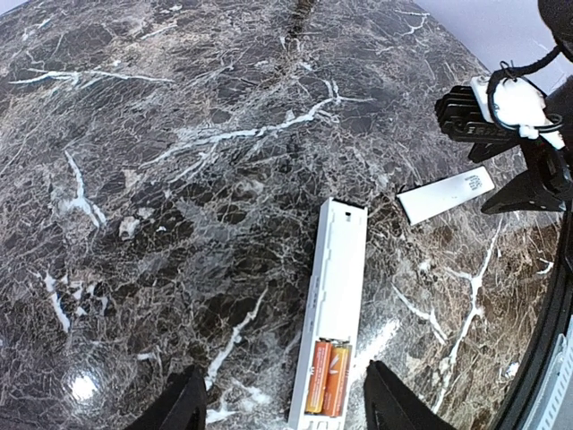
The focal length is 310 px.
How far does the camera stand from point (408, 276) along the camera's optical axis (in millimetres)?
224

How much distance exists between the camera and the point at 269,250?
203 mm

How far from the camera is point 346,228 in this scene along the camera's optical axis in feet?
0.648

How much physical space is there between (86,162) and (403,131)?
11.19 inches

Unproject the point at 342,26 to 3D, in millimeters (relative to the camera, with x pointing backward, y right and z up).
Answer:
(-335, 81, 241)

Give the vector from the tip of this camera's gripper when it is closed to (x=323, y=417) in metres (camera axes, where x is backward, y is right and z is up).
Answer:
(-0.058, 0.023, -0.062)

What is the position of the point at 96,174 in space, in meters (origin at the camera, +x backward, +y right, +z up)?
(-0.190, -0.129, 0.030)

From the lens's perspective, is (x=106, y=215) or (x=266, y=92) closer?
(x=106, y=215)

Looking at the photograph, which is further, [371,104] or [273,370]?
[371,104]

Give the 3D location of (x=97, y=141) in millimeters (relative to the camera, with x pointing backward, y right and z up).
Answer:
(-199, -137, 56)

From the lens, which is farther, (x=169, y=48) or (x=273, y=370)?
(x=169, y=48)

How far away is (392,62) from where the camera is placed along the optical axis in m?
0.331

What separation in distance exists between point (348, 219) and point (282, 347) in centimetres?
9.4

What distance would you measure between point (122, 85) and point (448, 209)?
315 mm

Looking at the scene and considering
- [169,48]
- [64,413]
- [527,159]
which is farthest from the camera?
[169,48]

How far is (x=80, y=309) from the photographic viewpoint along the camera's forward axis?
15.7 centimetres

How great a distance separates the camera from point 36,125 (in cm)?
18.9

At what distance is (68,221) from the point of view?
17.3 cm

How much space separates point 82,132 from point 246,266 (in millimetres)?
163

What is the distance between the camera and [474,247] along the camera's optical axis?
0.254m

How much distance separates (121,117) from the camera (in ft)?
0.692

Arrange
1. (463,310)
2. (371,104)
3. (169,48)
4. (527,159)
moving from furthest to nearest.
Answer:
(371,104) > (169,48) > (463,310) > (527,159)

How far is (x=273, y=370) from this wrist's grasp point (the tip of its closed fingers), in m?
0.093

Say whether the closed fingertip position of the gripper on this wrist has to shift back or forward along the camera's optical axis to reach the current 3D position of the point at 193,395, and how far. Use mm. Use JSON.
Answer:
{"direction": "back", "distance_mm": 19}

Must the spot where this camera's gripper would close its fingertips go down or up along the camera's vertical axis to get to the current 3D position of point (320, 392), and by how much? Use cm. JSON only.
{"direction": "down", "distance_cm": 4.7}

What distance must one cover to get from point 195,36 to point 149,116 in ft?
0.371

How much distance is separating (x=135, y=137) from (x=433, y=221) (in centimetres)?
25.7
